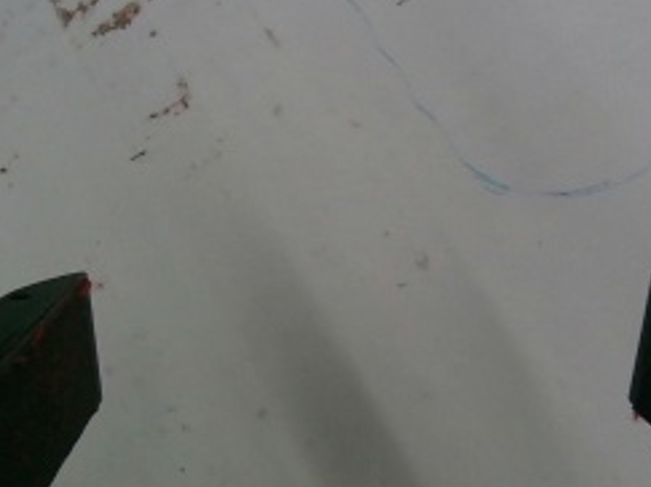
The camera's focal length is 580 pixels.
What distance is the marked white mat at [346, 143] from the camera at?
~7.6 in
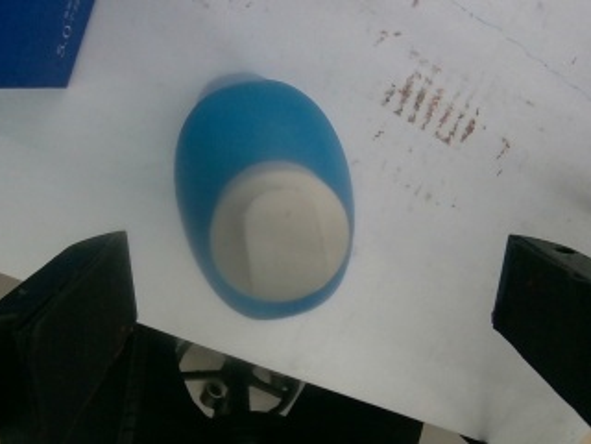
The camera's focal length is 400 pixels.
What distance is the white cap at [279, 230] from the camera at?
~3.2 in
